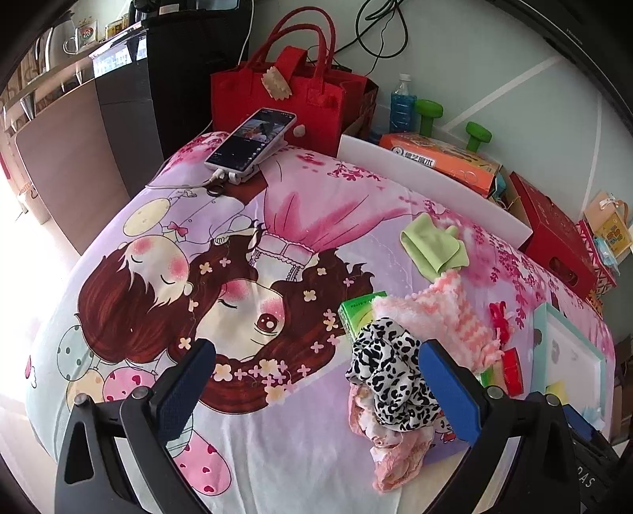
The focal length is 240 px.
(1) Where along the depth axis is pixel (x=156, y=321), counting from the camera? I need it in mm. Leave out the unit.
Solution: 189
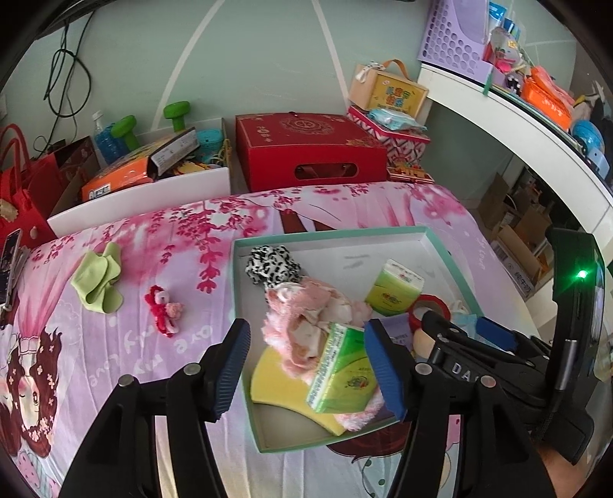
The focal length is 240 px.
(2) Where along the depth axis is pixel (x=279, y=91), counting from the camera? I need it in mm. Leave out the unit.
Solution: 515
